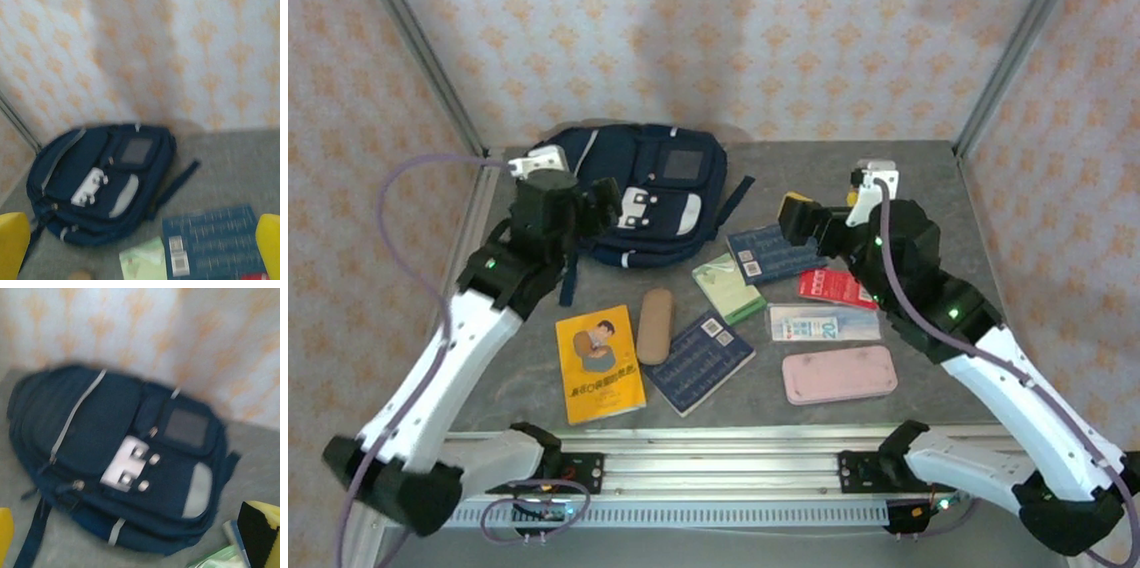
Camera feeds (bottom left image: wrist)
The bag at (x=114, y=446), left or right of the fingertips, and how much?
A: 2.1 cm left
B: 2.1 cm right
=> A: 2.1 cm left
